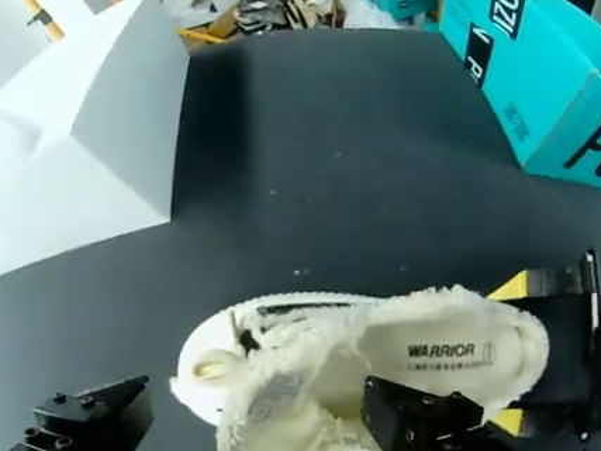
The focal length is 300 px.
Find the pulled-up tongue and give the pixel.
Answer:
(276,440)

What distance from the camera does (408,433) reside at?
64mm

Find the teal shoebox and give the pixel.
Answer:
(558,72)

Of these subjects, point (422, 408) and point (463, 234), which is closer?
point (422, 408)

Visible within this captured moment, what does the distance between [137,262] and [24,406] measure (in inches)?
10.19

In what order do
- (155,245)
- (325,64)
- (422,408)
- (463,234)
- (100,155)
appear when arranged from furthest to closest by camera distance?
(325,64)
(155,245)
(463,234)
(100,155)
(422,408)

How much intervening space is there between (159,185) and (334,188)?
0.16 m

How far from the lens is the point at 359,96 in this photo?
1.000ft

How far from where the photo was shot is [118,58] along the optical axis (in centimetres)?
19.0

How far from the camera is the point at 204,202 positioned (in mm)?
269

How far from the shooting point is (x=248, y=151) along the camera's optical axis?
0.29 meters

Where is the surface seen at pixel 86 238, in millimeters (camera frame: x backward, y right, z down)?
(-257, -224, 5)

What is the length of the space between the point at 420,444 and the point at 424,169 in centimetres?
24.4

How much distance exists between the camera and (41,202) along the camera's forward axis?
180 mm

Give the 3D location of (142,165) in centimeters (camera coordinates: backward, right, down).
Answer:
(-22.7, -13.1, -5.6)

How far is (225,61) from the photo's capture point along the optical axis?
363 millimetres

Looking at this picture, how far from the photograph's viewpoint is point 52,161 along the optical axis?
148 millimetres

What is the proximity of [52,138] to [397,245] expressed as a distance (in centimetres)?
26.5

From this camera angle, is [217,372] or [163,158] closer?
[217,372]
